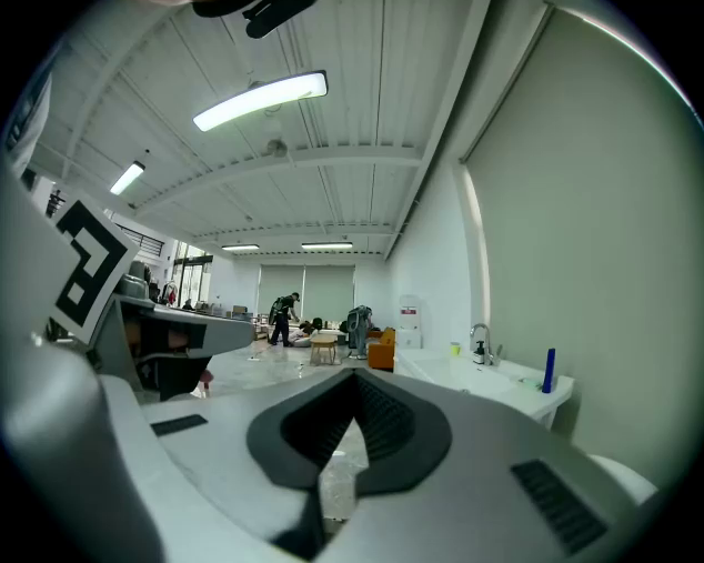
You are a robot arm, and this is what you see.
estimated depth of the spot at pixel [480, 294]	109cm
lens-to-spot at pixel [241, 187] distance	222cm
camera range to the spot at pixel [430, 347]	175cm
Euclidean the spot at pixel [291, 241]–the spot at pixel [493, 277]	445cm
